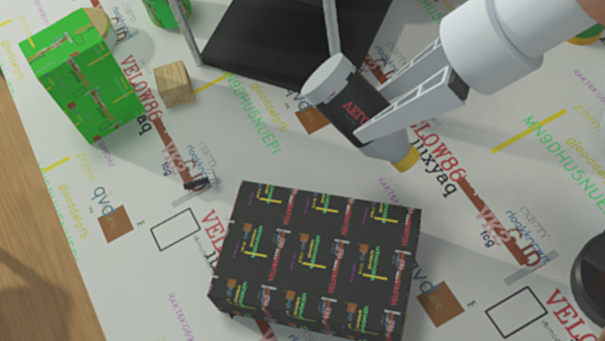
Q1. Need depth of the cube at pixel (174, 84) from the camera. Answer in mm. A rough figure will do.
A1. I'd estimate 906 millimeters.

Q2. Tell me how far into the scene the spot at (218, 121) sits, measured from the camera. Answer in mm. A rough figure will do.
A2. Looks like 920 millimeters.

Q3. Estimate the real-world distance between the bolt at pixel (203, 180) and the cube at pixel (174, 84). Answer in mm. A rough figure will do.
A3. Best guess: 143 millimeters.

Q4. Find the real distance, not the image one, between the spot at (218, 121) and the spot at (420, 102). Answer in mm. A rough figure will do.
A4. It comes to 389 millimeters.

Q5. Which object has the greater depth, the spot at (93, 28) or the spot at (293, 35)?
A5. My answer is the spot at (293, 35).

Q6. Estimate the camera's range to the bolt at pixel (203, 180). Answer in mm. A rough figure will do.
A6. Depth: 863 millimeters.

